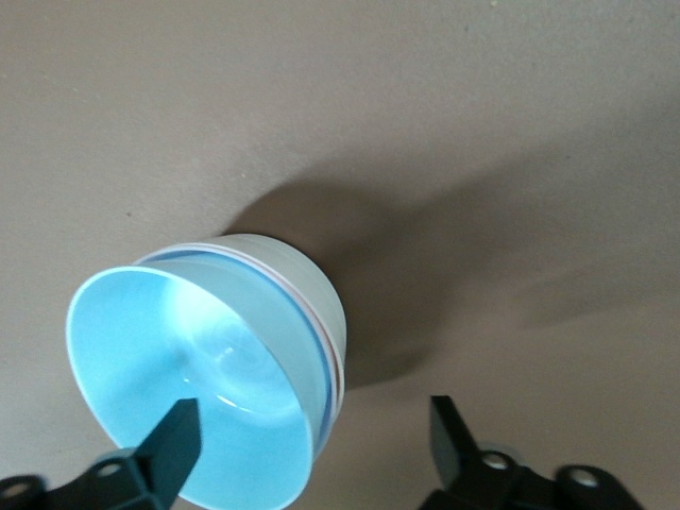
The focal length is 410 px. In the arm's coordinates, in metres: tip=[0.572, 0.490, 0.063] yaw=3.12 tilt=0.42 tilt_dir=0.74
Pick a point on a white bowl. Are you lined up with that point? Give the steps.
White bowl: pixel (302, 282)
Going straight down, the gripper lands at: (317, 402)
Error right in the picture ≈ -0.014 m
Error up in the picture ≈ 0.041 m
Picture right, in the arm's axes = (cos(yaw), sin(yaw)) = (cos(3.12), sin(3.12)) = (-1.000, 0.022)
Picture up, in the arm's axes = (-sin(yaw), cos(yaw)) = (-0.022, -1.000)
Move = error right × picture right + error up × picture up = -0.014 × (-1.000, 0.022) + 0.041 × (-0.022, -1.000) = (0.013, -0.041) m
New position = tip + move = (0.572, 0.490) + (0.013, -0.041) = (0.585, 0.449) m
Length of the move = √(0.013² + (-0.041)²) = 0.043 m
Lined up (within 0.02 m)? 0.043 ≥ 0.02, so no
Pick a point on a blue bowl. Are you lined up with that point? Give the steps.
Blue bowl: pixel (191, 373)
Going straight down, the gripper lands at: (317, 402)
Error right in the picture ≈ -0.082 m
Error up in the picture ≈ -0.023 m (as if seen from straight overhead; perspective puts the point's pixel above the landing spot)
Picture right, in the arm's axes = (cos(yaw), sin(yaw)) = (cos(3.12), sin(3.12)) = (-1.000, 0.022)
Picture up, in the arm's axes = (-sin(yaw), cos(yaw)) = (-0.022, -1.000)
Move = error right × picture right + error up × picture up = -0.082 × (-1.000, 0.022) + (-0.023) × (-0.022, -1.000) = (0.083, 0.021) m
New position = tip + move = (0.572, 0.490) + (0.083, 0.021) = (0.655, 0.511) m
Length of the move = √(0.083² + 0.021²) = 0.086 m
Lined up (within 0.02 m)? 0.086 ≥ 0.02, so no
